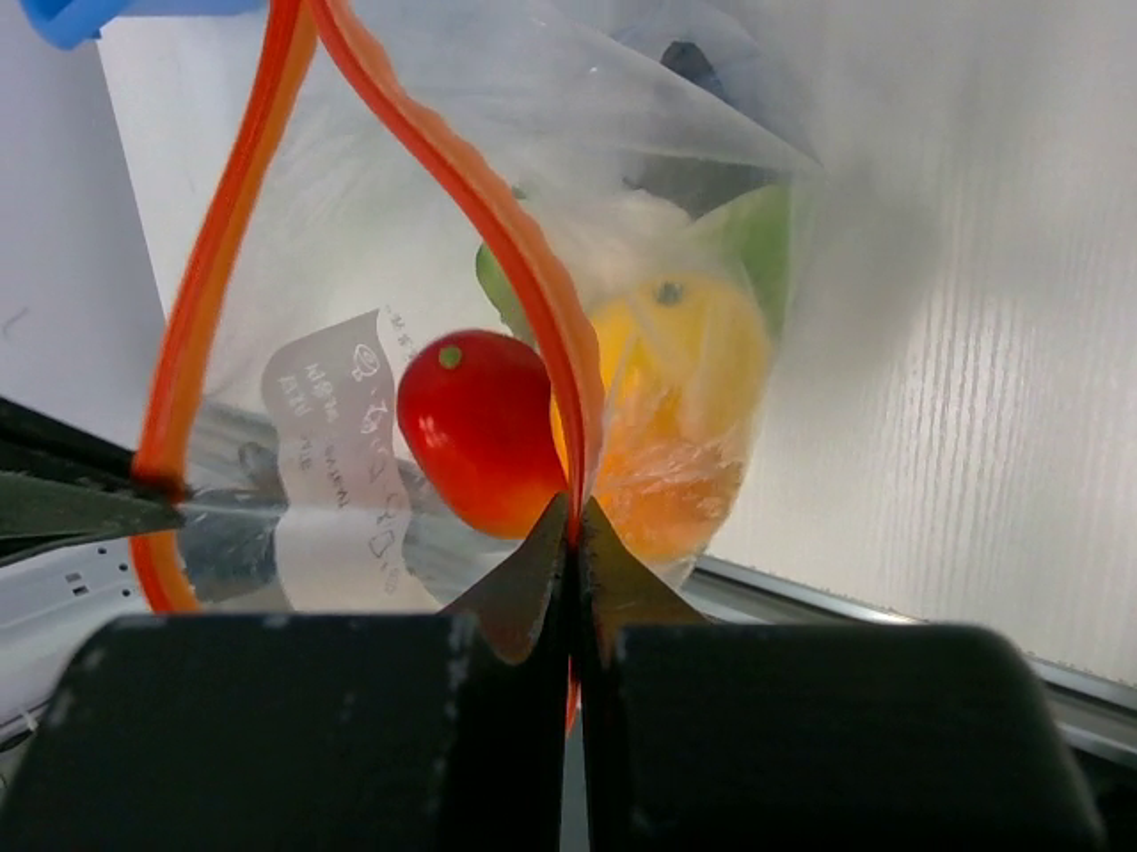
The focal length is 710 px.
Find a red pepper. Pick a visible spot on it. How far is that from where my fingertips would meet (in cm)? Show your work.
Where the fingertips would meet: pixel (568, 493), depth ~ 14.9 cm
Red pepper: pixel (477, 430), depth ~ 21.0 cm
Ahead = object depth - fingertip depth = 21.0 - 14.9 = 6.1 cm
Right of the fingertips ~ -2.7 cm
Down from the fingertips ~ -1.2 cm
Total distance = sqrt(ahead**2 + right**2 + down**2) = sqrt(6.1**2 + (-2.7)**2 + (-1.2)**2) = 6.8 cm
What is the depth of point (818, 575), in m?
0.364
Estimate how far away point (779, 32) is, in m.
0.303
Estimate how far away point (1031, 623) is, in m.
0.307
